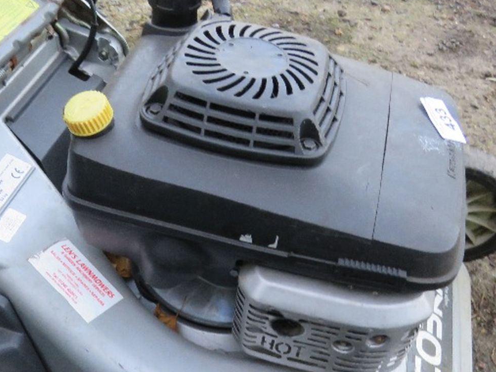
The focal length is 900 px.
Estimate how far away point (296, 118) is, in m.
0.78
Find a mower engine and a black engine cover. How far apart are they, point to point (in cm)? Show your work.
Mower engine: at (274, 189), depth ≈ 77.6 cm
Black engine cover: at (275, 204), depth ≈ 77.1 cm
Gap in the image plane ≈ 1.3 cm
Depth gap = 77.6 - 77.1 = 0.5 cm
Straight-line distance = √(gap in the image plane² + depth gap²) = √(1.3² + 0.5²) = 1.4 cm
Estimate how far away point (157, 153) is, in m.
0.79
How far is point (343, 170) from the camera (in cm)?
78.9
